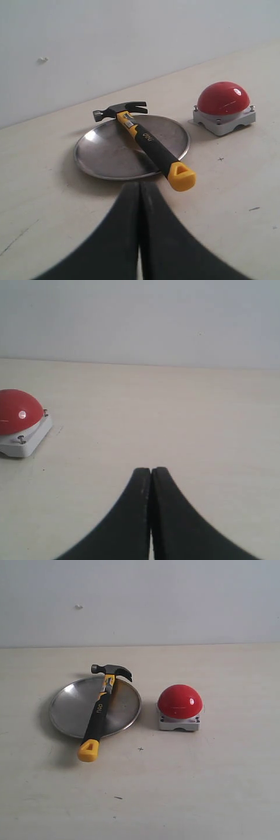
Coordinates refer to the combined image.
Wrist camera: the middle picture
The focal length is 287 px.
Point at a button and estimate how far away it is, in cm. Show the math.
Position in the image: (6, 413)
Opposite edges: (9, 456), (15, 389)
Span in pixels = sqrt((15 - 9)^2 + (456 - 389)^2) = 67 px
Actual span ≈ 9.4 cm
Depth = focal length * actual span / span in pixels = 287 * 9.4 / 67 = 40.3 cm
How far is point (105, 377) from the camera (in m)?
0.63
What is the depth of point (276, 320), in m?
0.63
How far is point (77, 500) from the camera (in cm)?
34.0
